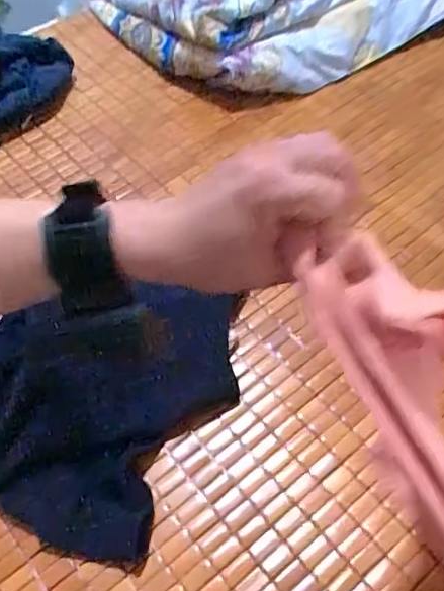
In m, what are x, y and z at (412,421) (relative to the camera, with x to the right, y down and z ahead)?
(0.083, 0.056, 0.247)

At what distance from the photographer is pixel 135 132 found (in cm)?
94.3

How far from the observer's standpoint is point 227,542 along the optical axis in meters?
0.58

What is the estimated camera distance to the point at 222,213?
0.28 m

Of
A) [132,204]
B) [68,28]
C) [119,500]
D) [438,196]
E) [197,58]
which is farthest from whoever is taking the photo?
[68,28]

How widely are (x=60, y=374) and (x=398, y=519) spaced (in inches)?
15.22

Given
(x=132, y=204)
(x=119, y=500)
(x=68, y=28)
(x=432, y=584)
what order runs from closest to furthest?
1. (x=132, y=204)
2. (x=432, y=584)
3. (x=119, y=500)
4. (x=68, y=28)

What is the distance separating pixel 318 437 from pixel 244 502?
0.11m

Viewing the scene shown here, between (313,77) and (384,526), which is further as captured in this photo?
(313,77)

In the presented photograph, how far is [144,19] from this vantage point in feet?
3.37

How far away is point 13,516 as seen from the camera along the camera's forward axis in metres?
0.59

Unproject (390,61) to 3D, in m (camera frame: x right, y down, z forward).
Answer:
(0.297, -0.412, 1.015)

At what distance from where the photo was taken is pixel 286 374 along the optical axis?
68.4 cm

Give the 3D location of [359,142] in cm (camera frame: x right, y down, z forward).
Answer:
(21.8, -24.0, 90.9)

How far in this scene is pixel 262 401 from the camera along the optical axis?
665 mm

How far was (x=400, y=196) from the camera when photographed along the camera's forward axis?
839 millimetres

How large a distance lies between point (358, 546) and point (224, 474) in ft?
0.52

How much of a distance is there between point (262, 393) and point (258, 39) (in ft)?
1.93

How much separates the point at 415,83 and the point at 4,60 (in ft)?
2.25

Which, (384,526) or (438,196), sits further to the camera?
(438,196)

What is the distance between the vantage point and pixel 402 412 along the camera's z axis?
248 millimetres

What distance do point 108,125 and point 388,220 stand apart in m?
0.48
